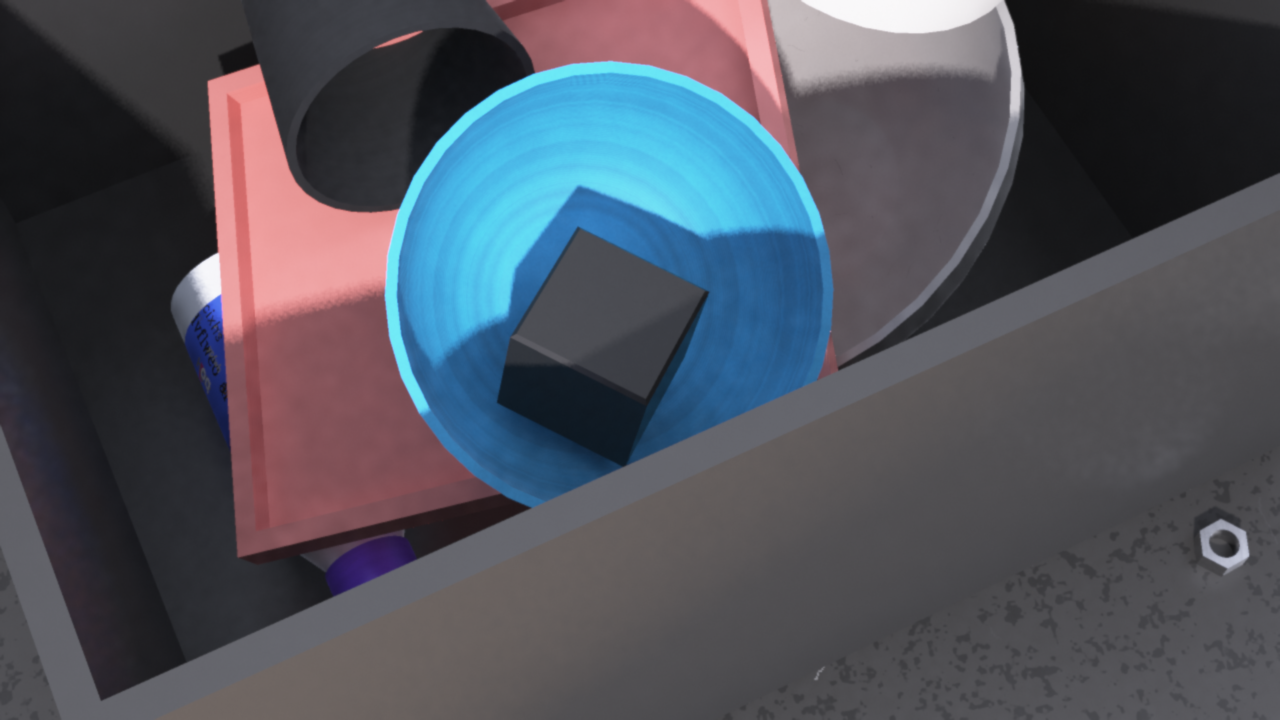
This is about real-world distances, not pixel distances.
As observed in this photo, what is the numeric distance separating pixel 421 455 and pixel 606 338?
0.11 m

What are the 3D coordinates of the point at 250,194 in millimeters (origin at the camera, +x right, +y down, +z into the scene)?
(-135, -57, 633)

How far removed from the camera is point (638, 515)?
0.42 metres

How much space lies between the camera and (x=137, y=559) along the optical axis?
23.94 inches

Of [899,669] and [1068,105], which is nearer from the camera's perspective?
[899,669]

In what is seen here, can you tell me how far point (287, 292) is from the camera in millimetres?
616

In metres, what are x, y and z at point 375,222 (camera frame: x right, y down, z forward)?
(-0.089, -0.046, 0.613)

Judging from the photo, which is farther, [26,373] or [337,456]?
[337,456]

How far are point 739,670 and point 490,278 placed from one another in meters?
0.15

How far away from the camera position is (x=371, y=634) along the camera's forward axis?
0.41 m

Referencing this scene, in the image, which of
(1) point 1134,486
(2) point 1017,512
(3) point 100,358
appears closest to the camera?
(2) point 1017,512

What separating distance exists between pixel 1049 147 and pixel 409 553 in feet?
0.99

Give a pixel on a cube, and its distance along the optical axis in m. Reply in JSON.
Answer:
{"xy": [600, 346], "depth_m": 0.492}

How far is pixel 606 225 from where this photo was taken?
54.8 cm

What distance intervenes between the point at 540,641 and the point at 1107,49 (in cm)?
33.0

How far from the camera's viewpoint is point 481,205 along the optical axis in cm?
53.2

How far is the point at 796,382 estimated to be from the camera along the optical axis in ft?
1.71

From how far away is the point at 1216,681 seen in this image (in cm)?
62.4
